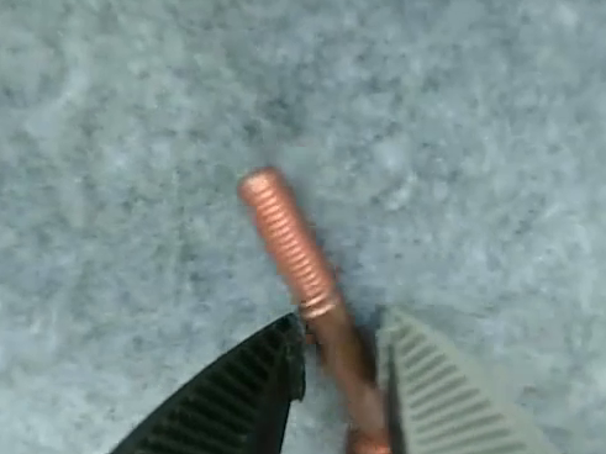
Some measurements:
<question>How far away does the spot at pixel <151, 254> sit from the point where this was shot? Answer in cm. Leave out the unit.</question>
<answer>12.0</answer>
<question>How far away does the spot at pixel <506, 337> sit from the point where this was shot? Answer in cm. Leave out the unit.</question>
<answer>12.0</answer>
<question>How far away does the spot at pixel <444, 25> sit from the point where this was shot? Answer in cm. Leave out the unit.</question>
<answer>9.8</answer>
<question>How far away does the spot at pixel <163, 246> sit from the point where this was shot? Answer in cm. Leave out the unit.</question>
<answer>11.9</answer>
<question>How far away does the spot at pixel <232, 445> sit from the point where this was shot? Answer in cm. Leave out the unit.</question>
<answer>9.1</answer>
